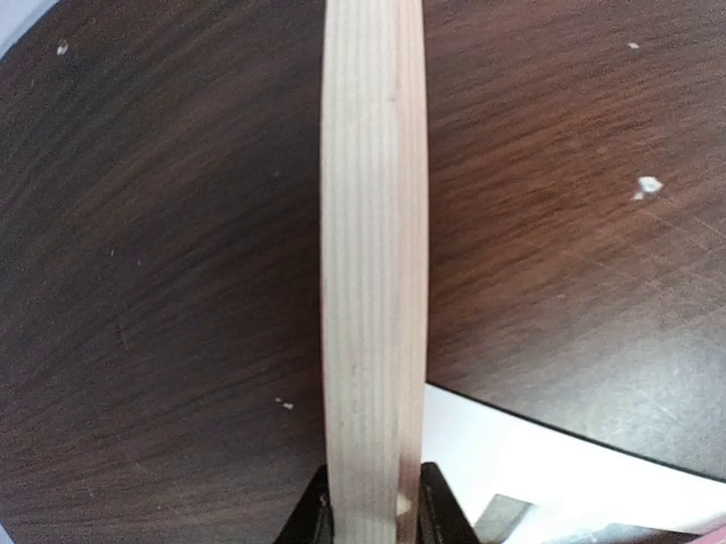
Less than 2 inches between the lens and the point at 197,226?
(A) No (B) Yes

A

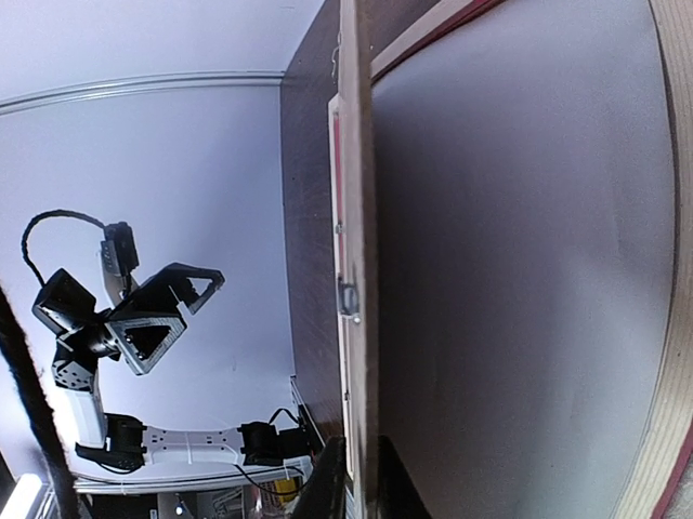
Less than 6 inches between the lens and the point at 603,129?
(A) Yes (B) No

A

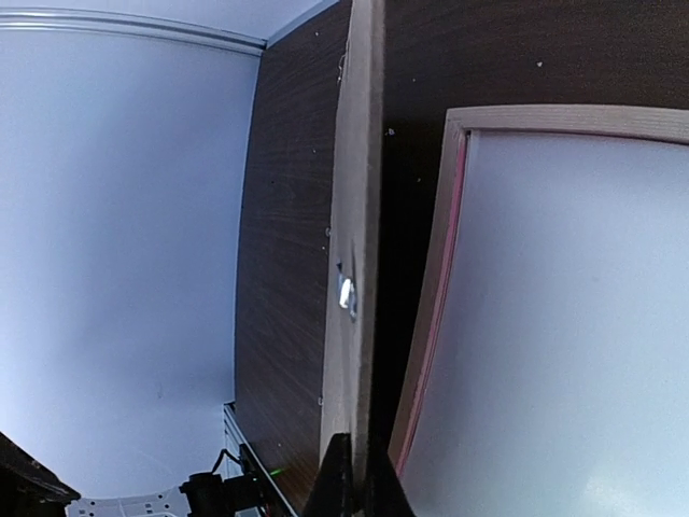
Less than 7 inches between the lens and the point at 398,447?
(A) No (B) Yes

A

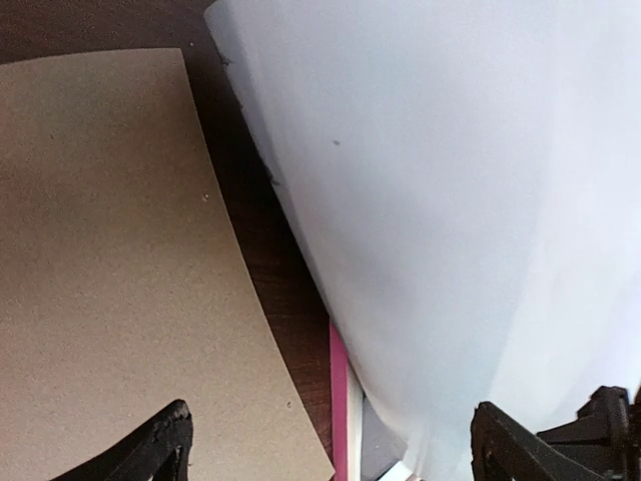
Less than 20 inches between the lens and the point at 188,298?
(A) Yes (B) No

A

